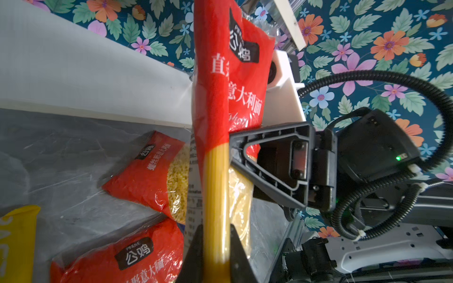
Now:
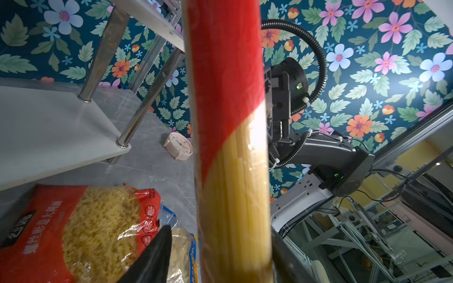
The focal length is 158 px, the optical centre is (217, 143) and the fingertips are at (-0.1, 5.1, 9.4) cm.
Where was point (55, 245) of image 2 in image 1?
[164, 172]
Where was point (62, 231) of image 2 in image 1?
[169, 164]
